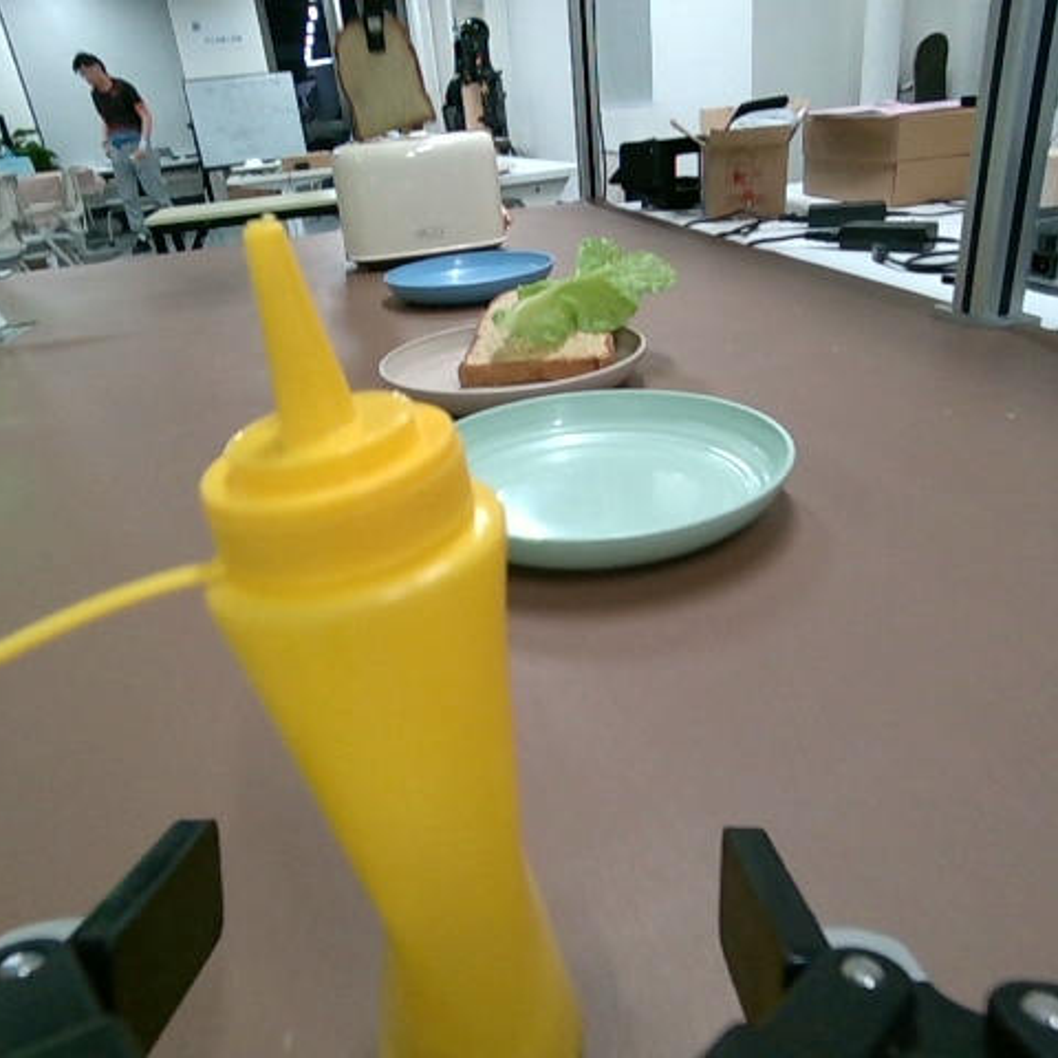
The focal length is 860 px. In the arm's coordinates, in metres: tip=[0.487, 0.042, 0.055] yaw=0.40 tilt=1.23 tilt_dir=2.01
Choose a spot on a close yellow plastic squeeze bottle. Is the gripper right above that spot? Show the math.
Close yellow plastic squeeze bottle: pixel (355, 594)
Going straight down, the gripper lands at: (515, 1043)
Gap right in the picture ≈ -0.005 m
Gap up in the picture ≈ -0.026 m (measured in the arm's xy plane; from this camera angle, the point appears above the landing spot)
Picture right, in the arm's axes = (cos(yaw), sin(yaw)) = (cos(0.40), sin(0.40)) = (0.921, 0.389)
Picture up, in the arm's axes = (-sin(yaw), cos(yaw)) = (-0.389, 0.921)
Move = gap right × picture right + gap up × picture up = -0.005 × (0.921, 0.389) + (-0.026) × (-0.389, 0.921) = (0.006, -0.026) m
Goal = tip + move = (0.487, 0.042) + (0.006, -0.026) = (0.493, 0.016) m
Distance to move = √(0.006² + (-0.026)²) = 0.027 m
Lined up (within 0.02 m)? 0.027 ≥ 0.02, so no
